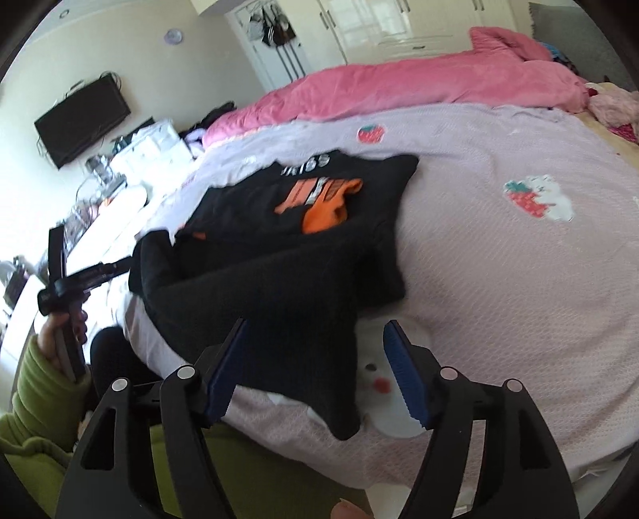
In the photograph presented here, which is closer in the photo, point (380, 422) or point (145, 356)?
point (380, 422)

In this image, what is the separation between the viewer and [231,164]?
60.6 cm

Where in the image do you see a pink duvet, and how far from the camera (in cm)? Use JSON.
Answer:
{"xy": [419, 88], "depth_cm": 39.8}

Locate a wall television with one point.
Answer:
(80, 119)

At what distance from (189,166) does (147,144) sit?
851 mm

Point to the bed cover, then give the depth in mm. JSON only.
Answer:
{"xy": [519, 303], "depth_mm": 131}

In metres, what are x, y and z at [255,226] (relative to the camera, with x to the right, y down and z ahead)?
(-0.083, -0.049, 0.316)

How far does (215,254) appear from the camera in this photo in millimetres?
327

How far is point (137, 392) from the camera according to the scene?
0.201ft

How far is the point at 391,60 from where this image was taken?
180.7 centimetres

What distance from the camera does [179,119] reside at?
1.836 m

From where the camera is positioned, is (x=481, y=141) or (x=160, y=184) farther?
(x=160, y=184)

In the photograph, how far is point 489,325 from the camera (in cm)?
13.4

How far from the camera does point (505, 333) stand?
0.125m

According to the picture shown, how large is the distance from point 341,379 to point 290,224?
0.646 feet

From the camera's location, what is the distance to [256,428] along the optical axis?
0.529ft

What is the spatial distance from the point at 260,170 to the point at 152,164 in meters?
1.514

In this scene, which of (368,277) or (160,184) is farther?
(160,184)

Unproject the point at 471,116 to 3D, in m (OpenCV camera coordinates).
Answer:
(0.304, -0.288, 0.348)

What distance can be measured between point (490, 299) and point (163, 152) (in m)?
2.019
